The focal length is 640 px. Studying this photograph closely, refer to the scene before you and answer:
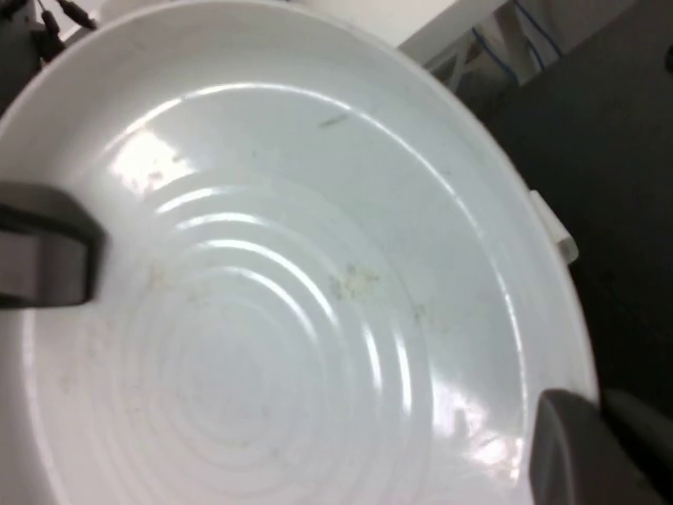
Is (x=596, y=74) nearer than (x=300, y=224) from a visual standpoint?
No

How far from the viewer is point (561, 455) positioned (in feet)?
0.32

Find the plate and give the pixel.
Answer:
(274, 285)

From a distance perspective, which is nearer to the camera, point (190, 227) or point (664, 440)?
point (664, 440)

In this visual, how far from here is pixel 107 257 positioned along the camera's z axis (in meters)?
0.19

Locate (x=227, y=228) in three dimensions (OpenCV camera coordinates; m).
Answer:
(-0.031, -0.011, 0.185)

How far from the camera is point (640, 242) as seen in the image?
46.1cm

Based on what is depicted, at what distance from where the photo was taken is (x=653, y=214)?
0.47 m

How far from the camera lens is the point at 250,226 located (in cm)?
18.2

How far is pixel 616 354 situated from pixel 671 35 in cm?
30.2

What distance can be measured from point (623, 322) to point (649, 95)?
0.687 ft

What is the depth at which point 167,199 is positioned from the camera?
19.0cm

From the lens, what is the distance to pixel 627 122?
52.2cm

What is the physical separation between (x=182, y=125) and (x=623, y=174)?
0.41 m

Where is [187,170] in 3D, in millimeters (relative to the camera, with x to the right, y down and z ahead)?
(-43, -28, 187)

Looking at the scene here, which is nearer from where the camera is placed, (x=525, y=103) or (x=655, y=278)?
(x=655, y=278)

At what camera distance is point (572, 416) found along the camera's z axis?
103mm

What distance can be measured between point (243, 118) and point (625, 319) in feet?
1.15
